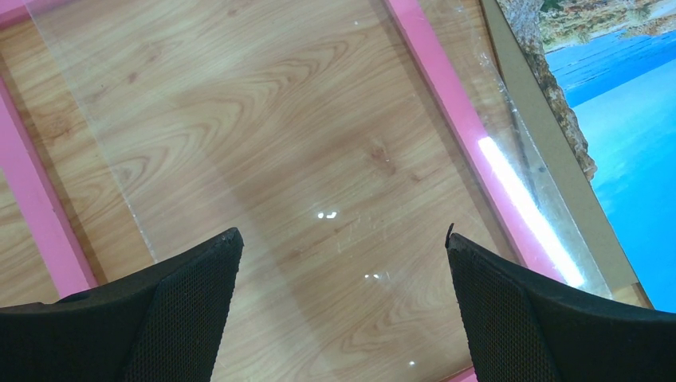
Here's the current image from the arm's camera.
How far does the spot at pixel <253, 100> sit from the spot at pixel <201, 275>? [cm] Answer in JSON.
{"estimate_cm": 19.9}
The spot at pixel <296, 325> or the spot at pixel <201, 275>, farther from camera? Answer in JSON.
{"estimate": "spot at pixel <296, 325>"}
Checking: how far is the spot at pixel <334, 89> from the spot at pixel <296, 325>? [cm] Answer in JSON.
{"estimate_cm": 19.1}
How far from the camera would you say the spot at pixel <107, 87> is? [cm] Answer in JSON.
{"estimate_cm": 27.1}
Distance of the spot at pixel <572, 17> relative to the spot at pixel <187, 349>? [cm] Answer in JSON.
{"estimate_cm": 37.2}
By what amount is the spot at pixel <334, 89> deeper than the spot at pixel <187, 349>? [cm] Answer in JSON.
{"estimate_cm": 18.3}
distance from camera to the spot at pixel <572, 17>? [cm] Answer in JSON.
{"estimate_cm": 29.5}
